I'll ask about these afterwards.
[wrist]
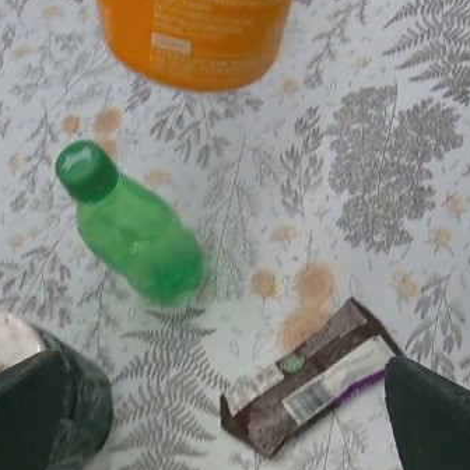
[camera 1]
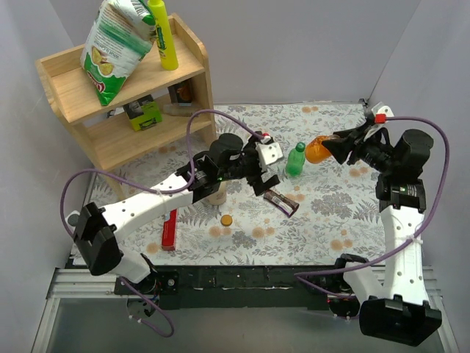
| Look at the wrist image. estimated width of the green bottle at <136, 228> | 2.2 inches |
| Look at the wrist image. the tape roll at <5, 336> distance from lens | 13.5 inches |
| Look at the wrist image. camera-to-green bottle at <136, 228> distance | 13.4 inches |
